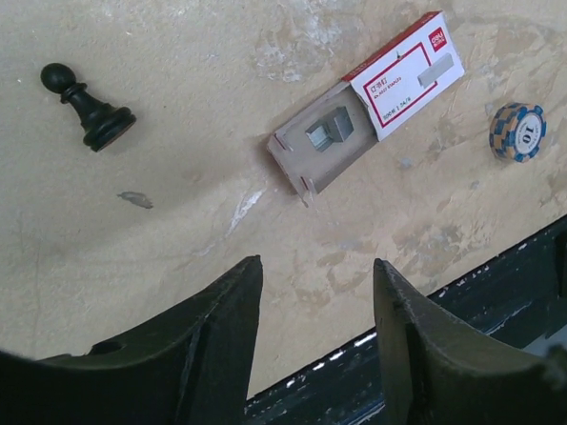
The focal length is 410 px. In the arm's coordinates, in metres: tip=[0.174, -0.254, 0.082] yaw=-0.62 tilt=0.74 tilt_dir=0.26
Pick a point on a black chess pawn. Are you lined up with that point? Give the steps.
Black chess pawn: at (106, 120)
Where the gripper would land if lowered straight down: (250, 211)
Offset right in the image ≈ -0.058 m
Offset up in the image ≈ 0.051 m
Image right, in the arm's axes = (cos(yaw), sin(yaw)) = (cos(-0.62), sin(-0.62)) = (0.814, -0.581)
Image up, in the arm's axes = (-sin(yaw), cos(yaw)) = (0.581, 0.814)
Move = offset right × image right + offset up × image up = -0.058 × (0.814, -0.581) + 0.051 × (0.581, 0.814) = (-0.018, 0.075) m
Target = tip + move = (0.174, -0.254) + (-0.018, 0.075) = (0.156, -0.179) m
Distance to move = √((-0.018)² + 0.075²) = 0.077 m
Lined up (within 0.02 m)? 0.077 ≥ 0.02, so no
